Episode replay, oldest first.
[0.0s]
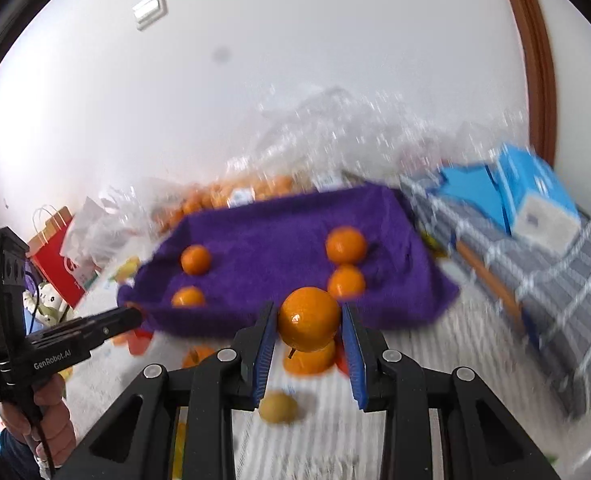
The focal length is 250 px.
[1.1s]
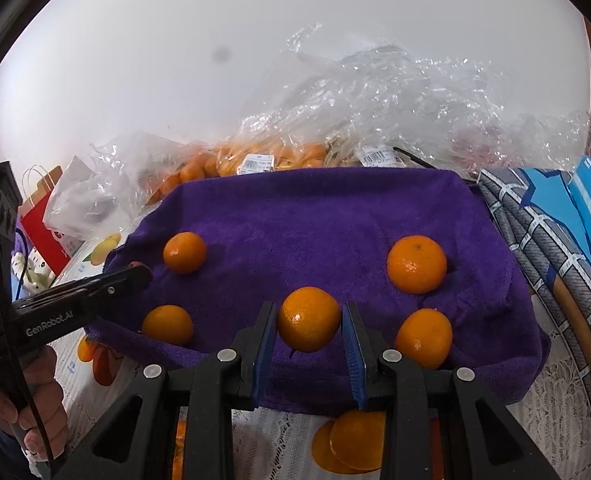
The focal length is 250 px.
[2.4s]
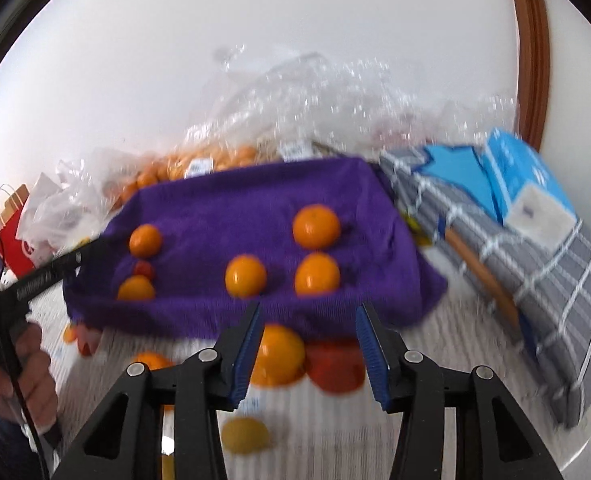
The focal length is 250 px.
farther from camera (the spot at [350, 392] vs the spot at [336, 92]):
the spot at [336, 92]
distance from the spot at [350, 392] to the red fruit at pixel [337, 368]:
0.019m
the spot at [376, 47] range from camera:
0.310m
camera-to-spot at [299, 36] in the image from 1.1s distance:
0.281m
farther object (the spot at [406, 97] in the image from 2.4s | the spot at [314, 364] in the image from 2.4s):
the spot at [406, 97] in the image from 2.4s
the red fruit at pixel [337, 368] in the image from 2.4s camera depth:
0.146m
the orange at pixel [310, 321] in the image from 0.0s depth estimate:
0.104m
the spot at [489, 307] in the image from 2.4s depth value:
0.146m
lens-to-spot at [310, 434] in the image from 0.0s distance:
0.131m
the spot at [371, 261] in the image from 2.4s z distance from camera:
0.197m
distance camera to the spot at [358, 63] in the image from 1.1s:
0.282m
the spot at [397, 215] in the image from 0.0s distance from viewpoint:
0.255m
